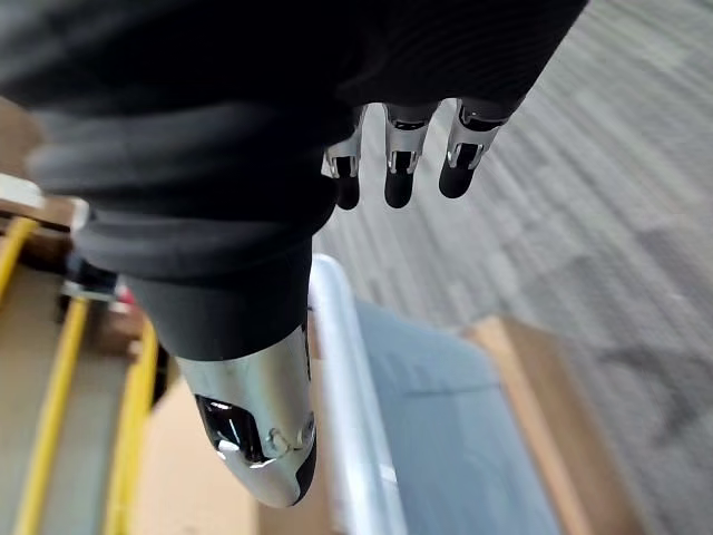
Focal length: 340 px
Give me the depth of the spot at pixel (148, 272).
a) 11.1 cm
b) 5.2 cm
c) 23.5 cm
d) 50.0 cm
b
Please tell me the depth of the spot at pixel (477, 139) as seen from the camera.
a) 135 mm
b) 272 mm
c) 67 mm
a
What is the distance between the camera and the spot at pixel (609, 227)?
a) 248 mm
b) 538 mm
b
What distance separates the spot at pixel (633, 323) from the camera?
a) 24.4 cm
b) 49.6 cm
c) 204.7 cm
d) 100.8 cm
b
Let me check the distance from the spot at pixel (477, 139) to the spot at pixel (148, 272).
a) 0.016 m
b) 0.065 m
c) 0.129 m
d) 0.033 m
c
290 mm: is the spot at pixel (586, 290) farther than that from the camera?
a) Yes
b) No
a
